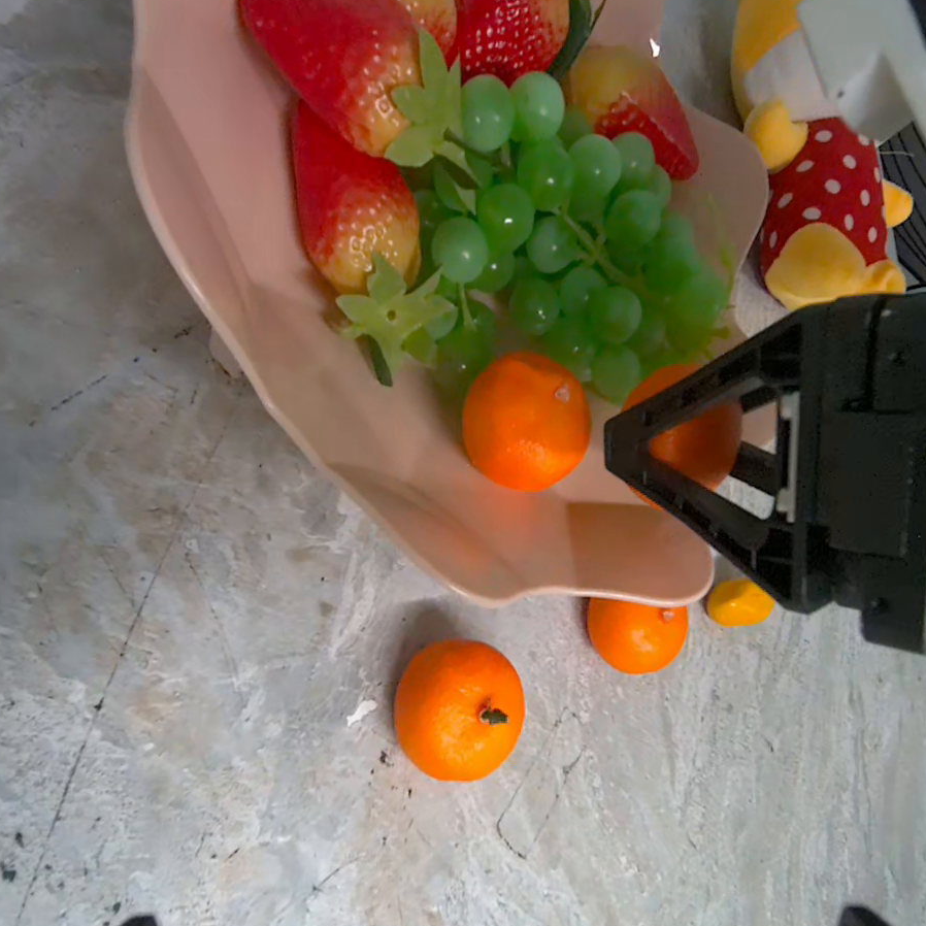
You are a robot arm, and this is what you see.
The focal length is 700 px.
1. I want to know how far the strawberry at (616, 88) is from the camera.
247 millimetres.
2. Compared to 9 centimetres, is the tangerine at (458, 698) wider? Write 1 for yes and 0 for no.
0
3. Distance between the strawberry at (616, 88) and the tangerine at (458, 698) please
206 millimetres.
